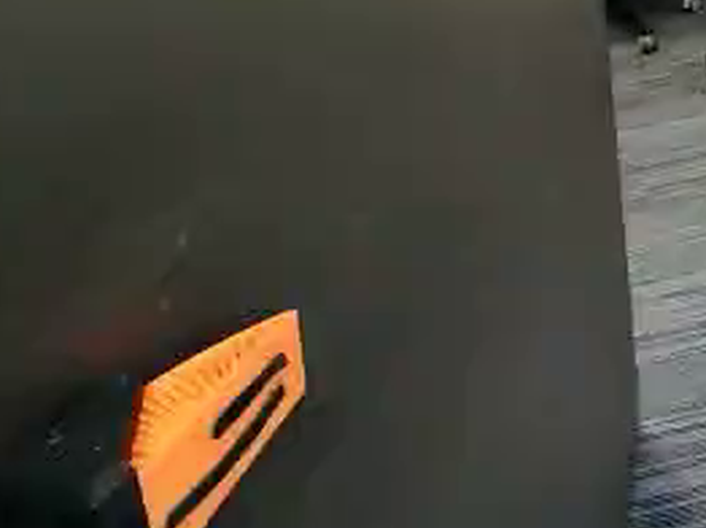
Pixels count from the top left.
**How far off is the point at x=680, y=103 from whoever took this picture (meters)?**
1.72 m.

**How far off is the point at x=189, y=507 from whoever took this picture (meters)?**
0.16 m.

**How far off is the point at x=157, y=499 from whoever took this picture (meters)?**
0.14 m.

